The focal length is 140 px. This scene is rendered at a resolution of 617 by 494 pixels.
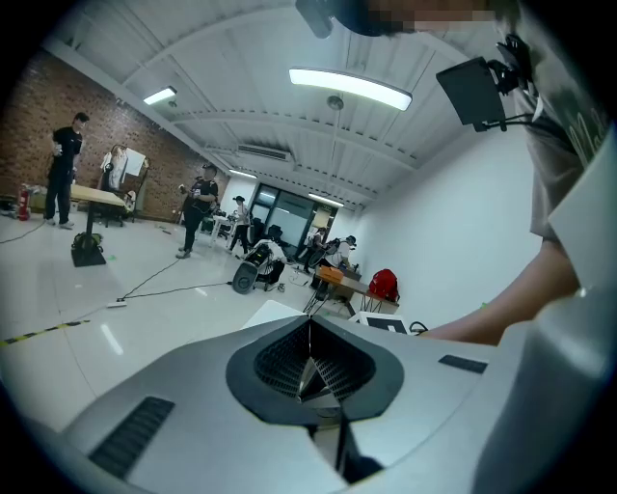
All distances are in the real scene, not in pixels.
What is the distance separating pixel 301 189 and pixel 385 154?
2.690 m

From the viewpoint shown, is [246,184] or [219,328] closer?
[219,328]

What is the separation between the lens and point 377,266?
2282mm

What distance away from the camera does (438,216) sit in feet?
3.969

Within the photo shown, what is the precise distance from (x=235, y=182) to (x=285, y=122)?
2.890 metres

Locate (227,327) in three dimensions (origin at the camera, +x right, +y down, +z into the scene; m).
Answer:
(-0.743, 0.751, 1.153)

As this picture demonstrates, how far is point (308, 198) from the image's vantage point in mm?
4257

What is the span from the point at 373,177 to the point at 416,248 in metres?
2.187

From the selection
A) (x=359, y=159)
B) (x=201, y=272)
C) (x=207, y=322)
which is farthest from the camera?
(x=359, y=159)

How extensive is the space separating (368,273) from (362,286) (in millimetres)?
940

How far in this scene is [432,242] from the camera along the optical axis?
3.965 ft

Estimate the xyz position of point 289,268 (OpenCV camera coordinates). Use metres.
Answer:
(-0.495, 0.620, 4.011)

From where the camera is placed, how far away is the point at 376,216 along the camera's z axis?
316.7 centimetres

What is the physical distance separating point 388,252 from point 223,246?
384.9 centimetres

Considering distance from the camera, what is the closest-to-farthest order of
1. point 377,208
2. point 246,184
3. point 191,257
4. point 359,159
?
point 191,257 < point 359,159 < point 377,208 < point 246,184

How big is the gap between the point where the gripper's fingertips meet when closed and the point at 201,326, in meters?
1.439

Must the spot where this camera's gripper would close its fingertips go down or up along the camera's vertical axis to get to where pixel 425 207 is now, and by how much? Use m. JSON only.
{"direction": "up", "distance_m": 0.520}

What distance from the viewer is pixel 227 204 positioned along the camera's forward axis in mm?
4221

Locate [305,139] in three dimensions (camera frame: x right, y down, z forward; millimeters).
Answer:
(-47, -2090, 2488)

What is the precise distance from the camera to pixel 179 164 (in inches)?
115.41

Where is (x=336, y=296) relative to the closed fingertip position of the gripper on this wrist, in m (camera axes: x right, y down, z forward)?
(0.614, 1.014, 2.870)

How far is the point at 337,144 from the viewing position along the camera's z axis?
2.337 meters

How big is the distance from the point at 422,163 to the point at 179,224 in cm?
607.3

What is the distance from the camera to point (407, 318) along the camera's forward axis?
1.170 meters

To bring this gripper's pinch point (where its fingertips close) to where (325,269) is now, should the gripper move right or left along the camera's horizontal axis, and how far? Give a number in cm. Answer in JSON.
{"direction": "right", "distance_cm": 20.0}

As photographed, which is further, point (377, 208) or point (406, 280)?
point (377, 208)

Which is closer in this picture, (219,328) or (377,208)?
(219,328)
